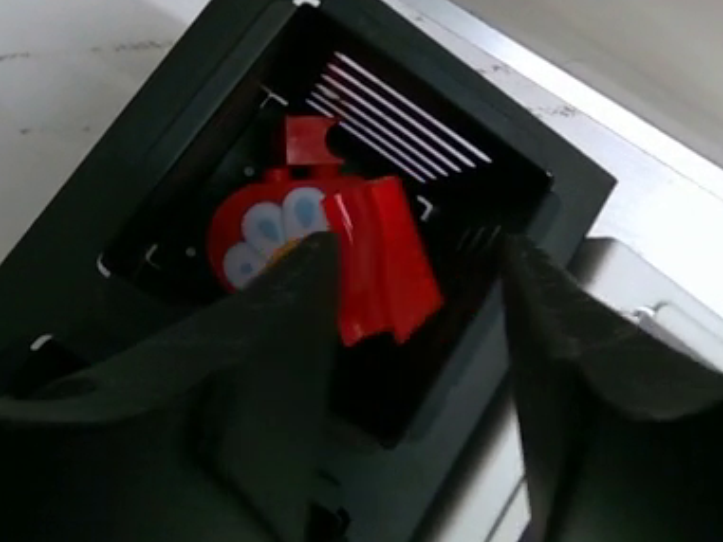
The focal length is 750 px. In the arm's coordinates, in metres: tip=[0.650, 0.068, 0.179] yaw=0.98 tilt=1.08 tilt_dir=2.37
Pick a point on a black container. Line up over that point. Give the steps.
Black container: pixel (109, 270)
Going straight down, the gripper lands at: (306, 269)
Gap right in the image ~ -0.059 m
Gap up in the image ~ -0.005 m
Image right, in the arm's axes = (cos(yaw), sin(yaw)) = (cos(0.98), sin(0.98)) = (0.557, 0.830)
Image up, in the arm's axes = (-sin(yaw), cos(yaw)) = (-0.830, 0.557)
Move = gap right * image right + gap up * image up = -0.059 * (0.557, 0.830) + (-0.005) * (-0.830, 0.557) = (-0.029, -0.052) m
Goal = tip + move = (0.650, 0.068) + (-0.029, -0.052) = (0.621, 0.016) m
Distance to move = sqrt((-0.029)**2 + (-0.052)**2) = 0.060 m
Lined up before the move (within 0.02 m)? 0.060 >= 0.02, so no
